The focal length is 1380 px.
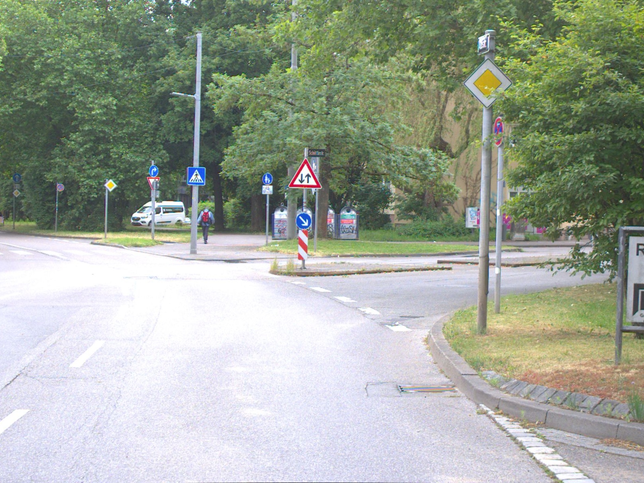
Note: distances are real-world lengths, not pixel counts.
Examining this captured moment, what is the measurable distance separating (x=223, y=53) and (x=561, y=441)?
232 ft

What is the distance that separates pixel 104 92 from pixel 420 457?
72.8 m

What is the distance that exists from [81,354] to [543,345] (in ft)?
16.0

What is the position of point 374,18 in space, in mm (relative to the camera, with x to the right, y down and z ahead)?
(1125, -4722, 29434)

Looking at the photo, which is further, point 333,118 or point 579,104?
point 333,118

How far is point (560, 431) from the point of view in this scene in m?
9.51

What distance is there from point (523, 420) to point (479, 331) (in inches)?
258

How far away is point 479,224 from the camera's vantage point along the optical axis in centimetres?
7010

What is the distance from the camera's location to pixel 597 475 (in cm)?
817

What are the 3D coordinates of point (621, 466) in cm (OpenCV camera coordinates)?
(180, 134, 835)

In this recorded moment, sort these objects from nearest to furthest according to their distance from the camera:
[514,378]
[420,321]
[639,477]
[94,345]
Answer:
[639,477] < [514,378] < [94,345] < [420,321]

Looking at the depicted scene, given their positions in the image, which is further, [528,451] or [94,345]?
[94,345]

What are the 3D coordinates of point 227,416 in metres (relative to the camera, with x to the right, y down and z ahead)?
(-0.71, 1.31, 10.39)

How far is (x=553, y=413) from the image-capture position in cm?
977

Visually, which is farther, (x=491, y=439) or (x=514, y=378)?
(x=514, y=378)

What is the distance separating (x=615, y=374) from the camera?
1101 centimetres

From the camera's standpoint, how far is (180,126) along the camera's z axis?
79392mm

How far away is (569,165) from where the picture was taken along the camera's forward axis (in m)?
14.9

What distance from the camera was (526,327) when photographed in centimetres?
1718

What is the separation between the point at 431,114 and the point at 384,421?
56470 millimetres

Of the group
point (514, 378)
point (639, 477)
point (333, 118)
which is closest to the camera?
point (639, 477)

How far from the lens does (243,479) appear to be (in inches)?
314

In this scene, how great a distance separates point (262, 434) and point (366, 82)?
1711 inches
